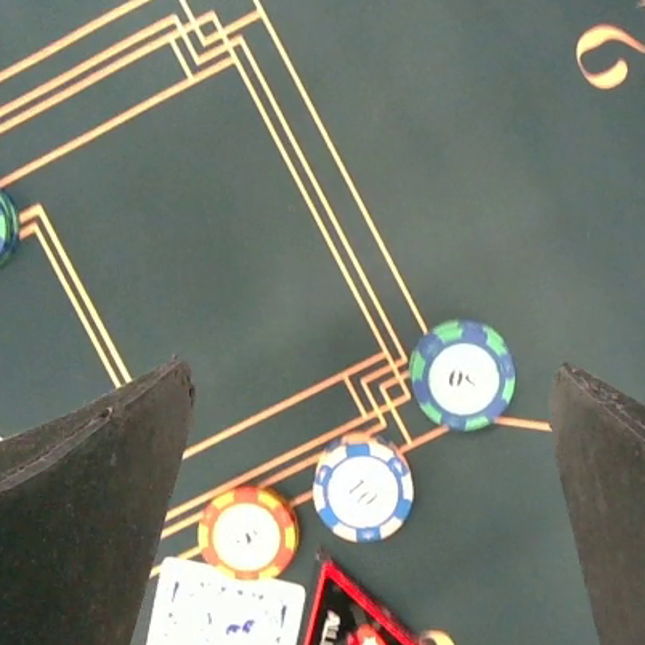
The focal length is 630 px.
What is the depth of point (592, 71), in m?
0.26
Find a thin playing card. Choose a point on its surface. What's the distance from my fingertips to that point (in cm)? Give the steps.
Where the fingertips would meet: pixel (366, 380), depth ≈ 14.9 cm
Thin playing card: pixel (217, 626), depth ≈ 27.2 cm
Forward = object depth - fingertip depth = 27.2 - 14.9 = 12.3 cm
Right of the fingertips ≈ -6.6 cm
Down from the fingertips ≈ 12.4 cm
Total distance = √(forward² + right² + down²) = √(12.3² + (-6.6)² + 12.4²) = 18.7 cm
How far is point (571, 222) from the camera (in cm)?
26.3
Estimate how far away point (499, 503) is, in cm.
26.9
